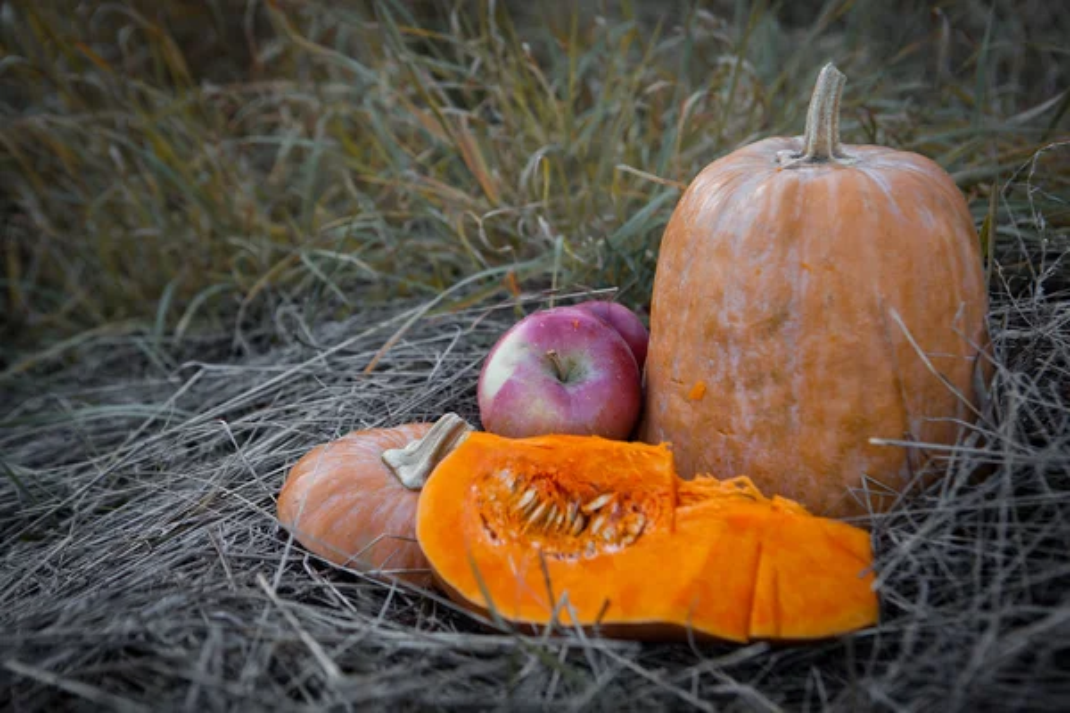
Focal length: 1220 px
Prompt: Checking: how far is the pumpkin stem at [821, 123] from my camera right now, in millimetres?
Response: 570 mm

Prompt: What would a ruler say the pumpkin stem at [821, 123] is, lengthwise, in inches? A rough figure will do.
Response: 2 in

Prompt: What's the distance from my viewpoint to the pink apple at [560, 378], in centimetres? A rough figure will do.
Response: 62 cm

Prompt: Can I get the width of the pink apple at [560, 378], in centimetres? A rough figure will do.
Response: 8 cm

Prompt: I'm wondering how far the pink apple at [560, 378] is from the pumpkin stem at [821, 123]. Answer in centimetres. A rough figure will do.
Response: 18 cm

